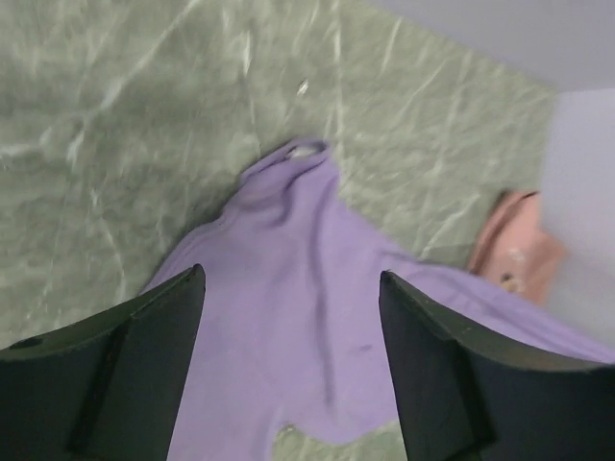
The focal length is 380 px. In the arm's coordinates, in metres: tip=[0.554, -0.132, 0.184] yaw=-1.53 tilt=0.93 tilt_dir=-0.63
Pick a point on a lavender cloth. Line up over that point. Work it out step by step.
Lavender cloth: at (289, 348)
Spot straight below the gripper: (155, 221)
Offset right in the image ≈ 0.117 m
Offset up in the image ≈ -0.136 m
Image right, in the arm's axes = (cos(yaw), sin(yaw)) = (cos(-1.53), sin(-1.53)) = (0.041, -0.999)
Image up, in the arm's axes = (-sin(yaw), cos(yaw)) = (0.999, 0.041)
Move = offset right × image right + offset up × image up = 0.117 × (0.041, -0.999) + (-0.136) × (0.999, 0.041) = (-0.131, -0.122) m
New position = tip + move = (0.554, -0.132) + (-0.131, -0.122) = (0.423, -0.254) m
Distance to move = √((-0.131)² + (-0.122)²) = 0.179 m
Already lined up (within 0.02 m)? 0.179 ≥ 0.02, so no
